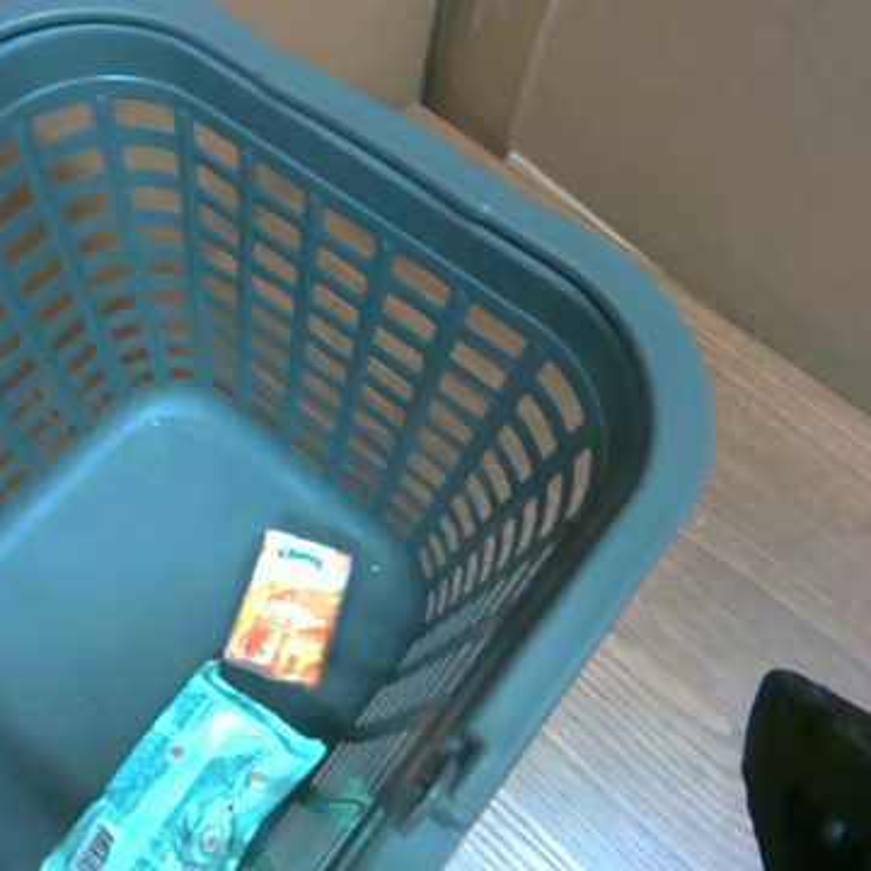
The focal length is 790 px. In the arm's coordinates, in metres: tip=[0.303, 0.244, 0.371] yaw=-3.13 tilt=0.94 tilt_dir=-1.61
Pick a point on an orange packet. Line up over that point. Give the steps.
Orange packet: pixel (284, 630)
Spot straight below the gripper: (277, 813)
Error right in the image ≈ 0.000 m
Error up in the image ≈ 0.088 m
Image right, in the arm's axes = (cos(yaw), sin(yaw)) = (cos(-3.13), sin(-3.13)) = (-1.000, -0.012)
Image up, in the arm's axes = (-sin(yaw), cos(yaw)) = (0.012, -1.000)
Move = error right · image right + error up · image up = 0.000 · (-1.000, -0.012) + 0.088 · (0.012, -1.000) = (0.001, -0.088) m
New position = tip + move = (0.303, 0.244) + (0.001, -0.088) = (0.304, 0.156) m
Length of the move = √(0.001² + (-0.088)²) = 0.088 m
Already lined up (within 0.02 m)? 0.088 ≥ 0.02, so no
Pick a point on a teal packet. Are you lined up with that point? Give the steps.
Teal packet: pixel (218, 763)
Spot straight below the gripper: (277, 813)
Error right in the image ≈ -0.031 m
Error up in the image ≈ 0.022 m
Image right, in the arm's axes = (cos(yaw), sin(yaw)) = (cos(-3.13), sin(-3.13)) = (-1.000, -0.012)
Image up, in the arm's axes = (-sin(yaw), cos(yaw)) = (0.012, -1.000)
Move = error right · image right + error up · image up = -0.031 · (-1.000, -0.012) + 0.022 · (0.012, -1.000) = (0.031, -0.022) m
New position = tip + move = (0.303, 0.244) + (0.031, -0.022) = (0.334, 0.222) m
Length of the move = √(0.031² + (-0.022)²) = 0.038 m
Lined up (within 0.02 m)? 0.038 ≥ 0.02, so no
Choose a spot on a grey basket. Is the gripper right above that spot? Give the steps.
Grey basket: pixel (100, 310)
Spot straight below the gripper: (277, 813)
Error right in the image ≈ -0.104 m
Error up in the image ≈ 0.235 m
Image right, in the arm's axes = (cos(yaw), sin(yaw)) = (cos(-3.13), sin(-3.13)) = (-1.000, -0.012)
Image up, in the arm's axes = (-sin(yaw), cos(yaw)) = (0.012, -1.000)
Move = error right · image right + error up · image up = -0.104 · (-1.000, -0.012) + 0.235 · (0.012, -1.000) = (0.107, -0.234) m
New position = tip + move = (0.303, 0.244) + (0.107, -0.234) = (0.410, 0.010) m
Length of the move = √(0.107² + (-0.234)²) = 0.257 m
Lined up (within 0.02 m)? 0.257 ≥ 0.02, so no
